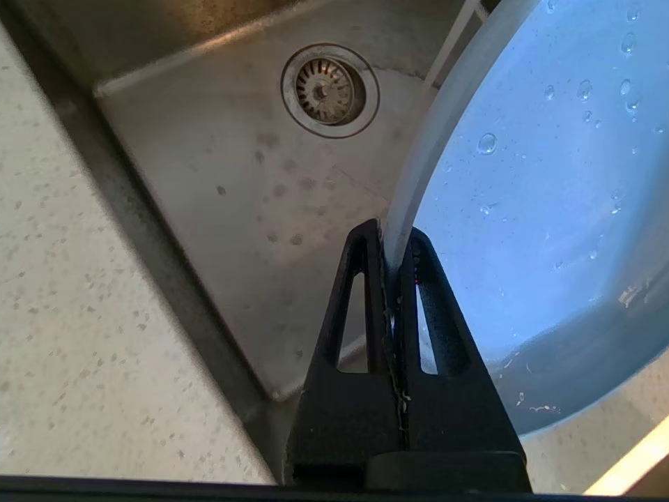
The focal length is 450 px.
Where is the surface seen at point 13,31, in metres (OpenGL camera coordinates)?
(-0.203, 0.139, -0.288)

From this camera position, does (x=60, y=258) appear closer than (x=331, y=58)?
Yes

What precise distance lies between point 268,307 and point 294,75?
0.27 metres

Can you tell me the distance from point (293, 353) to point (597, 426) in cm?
28.6

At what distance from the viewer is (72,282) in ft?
0.82

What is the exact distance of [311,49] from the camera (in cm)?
54.6

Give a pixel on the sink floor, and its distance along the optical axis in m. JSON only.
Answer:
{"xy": [226, 175], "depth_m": 0.498}

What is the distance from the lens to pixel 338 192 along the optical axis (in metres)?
0.53

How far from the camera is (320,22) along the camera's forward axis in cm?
55.4

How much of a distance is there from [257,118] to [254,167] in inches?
2.32

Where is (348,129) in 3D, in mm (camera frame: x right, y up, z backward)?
(17, 145, -542)

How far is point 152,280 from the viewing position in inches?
10.34

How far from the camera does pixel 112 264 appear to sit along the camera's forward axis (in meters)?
0.26

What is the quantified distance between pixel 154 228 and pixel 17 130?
0.561ft

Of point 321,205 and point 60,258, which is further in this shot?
point 321,205

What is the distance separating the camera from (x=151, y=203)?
0.47 metres

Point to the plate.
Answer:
(587,175)

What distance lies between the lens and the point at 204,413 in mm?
259
